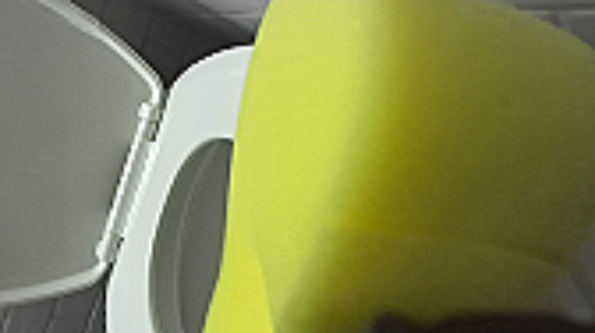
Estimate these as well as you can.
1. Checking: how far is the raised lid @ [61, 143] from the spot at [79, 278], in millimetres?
About 176 mm
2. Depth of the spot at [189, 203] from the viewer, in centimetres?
About 40.8 cm
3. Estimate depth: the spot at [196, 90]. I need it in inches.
About 13.5 in
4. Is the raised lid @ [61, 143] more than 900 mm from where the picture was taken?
No
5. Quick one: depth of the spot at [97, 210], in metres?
About 0.403 m
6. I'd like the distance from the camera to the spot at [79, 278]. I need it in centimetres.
About 40.2 cm
